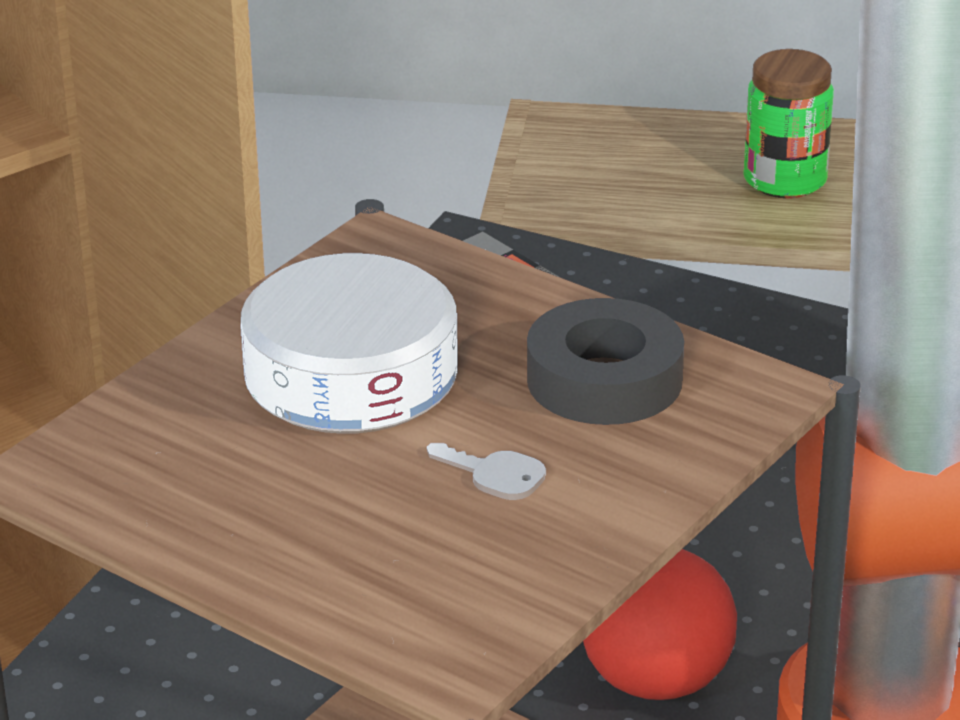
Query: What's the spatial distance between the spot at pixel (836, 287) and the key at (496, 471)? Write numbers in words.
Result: two hundred thirty-three centimetres
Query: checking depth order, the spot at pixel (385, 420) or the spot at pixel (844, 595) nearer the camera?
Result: the spot at pixel (385, 420)
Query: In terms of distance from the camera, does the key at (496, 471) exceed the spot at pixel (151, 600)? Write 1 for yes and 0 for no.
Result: 0
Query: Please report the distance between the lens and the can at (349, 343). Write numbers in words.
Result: one hundred two centimetres
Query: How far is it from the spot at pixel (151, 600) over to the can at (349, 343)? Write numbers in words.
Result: thirty-nine centimetres
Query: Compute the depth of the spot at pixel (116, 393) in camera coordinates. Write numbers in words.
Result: one hundred six centimetres
